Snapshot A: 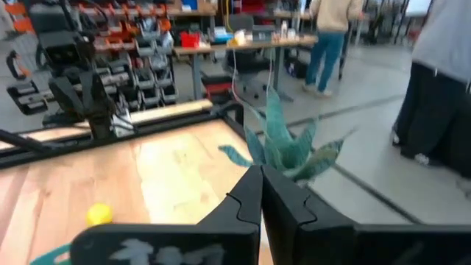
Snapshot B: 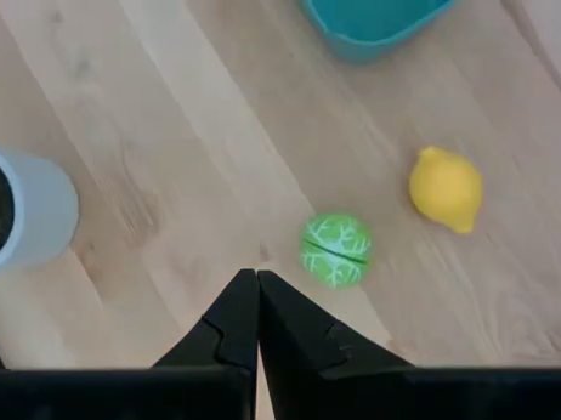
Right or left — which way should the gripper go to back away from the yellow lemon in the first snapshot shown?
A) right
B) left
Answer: A
